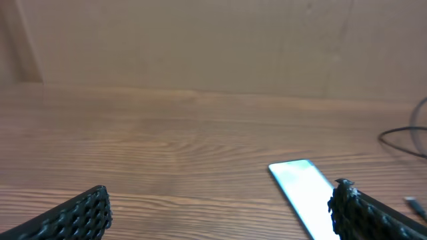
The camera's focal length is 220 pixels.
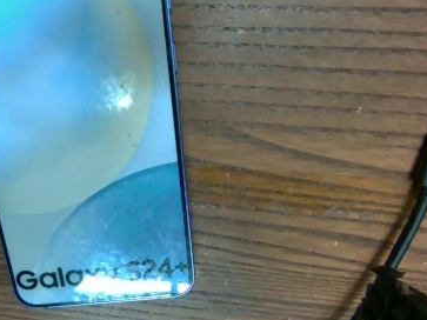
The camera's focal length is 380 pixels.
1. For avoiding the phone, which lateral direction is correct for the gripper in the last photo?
Right
